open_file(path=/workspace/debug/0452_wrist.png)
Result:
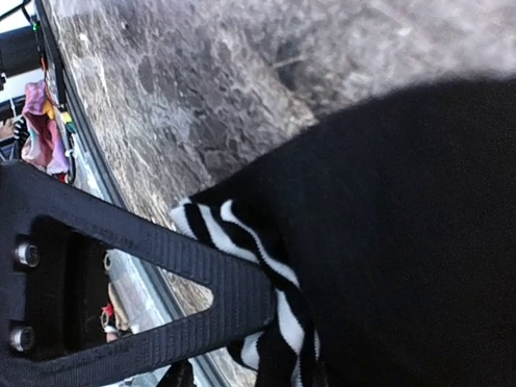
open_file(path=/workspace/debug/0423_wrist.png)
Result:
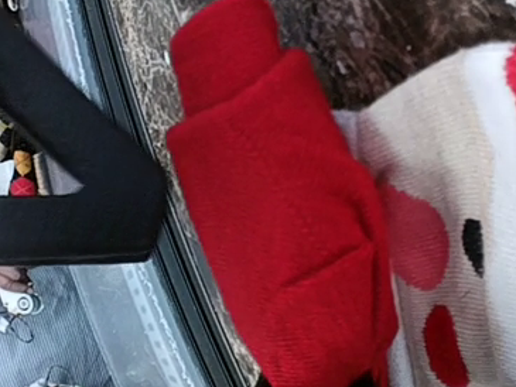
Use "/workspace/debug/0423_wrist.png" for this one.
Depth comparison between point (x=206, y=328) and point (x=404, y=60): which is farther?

Point (x=206, y=328).

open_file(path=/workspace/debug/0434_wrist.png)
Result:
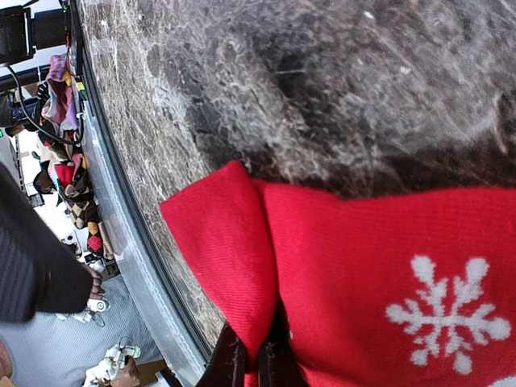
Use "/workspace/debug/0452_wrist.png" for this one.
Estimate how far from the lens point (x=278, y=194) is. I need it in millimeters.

85 millimeters.

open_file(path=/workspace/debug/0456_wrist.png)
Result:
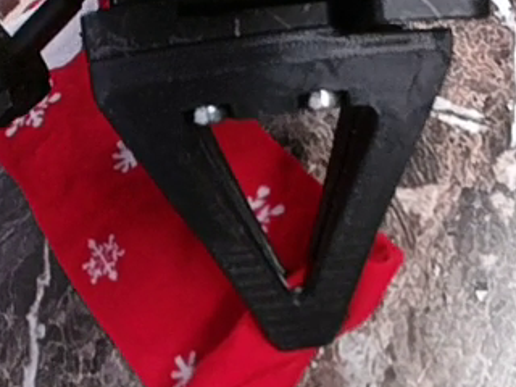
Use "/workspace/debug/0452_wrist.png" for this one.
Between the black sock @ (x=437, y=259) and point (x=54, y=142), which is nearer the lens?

The black sock @ (x=437, y=259).

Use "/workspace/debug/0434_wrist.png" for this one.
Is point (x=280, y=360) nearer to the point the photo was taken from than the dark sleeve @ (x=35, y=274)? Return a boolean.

False

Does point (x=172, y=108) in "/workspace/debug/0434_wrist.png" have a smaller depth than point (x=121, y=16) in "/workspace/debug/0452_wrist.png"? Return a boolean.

True

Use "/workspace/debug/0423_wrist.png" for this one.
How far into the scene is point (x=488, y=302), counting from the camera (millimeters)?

60 millimeters.

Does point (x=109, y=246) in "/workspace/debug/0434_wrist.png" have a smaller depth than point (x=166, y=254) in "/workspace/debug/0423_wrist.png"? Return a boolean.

False

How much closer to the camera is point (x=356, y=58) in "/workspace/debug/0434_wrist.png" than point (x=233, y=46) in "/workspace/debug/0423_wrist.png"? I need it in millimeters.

23 millimeters.

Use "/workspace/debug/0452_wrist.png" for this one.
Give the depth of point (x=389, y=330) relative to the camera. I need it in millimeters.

67 millimeters.

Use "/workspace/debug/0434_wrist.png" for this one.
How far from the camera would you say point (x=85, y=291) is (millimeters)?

73 millimeters.

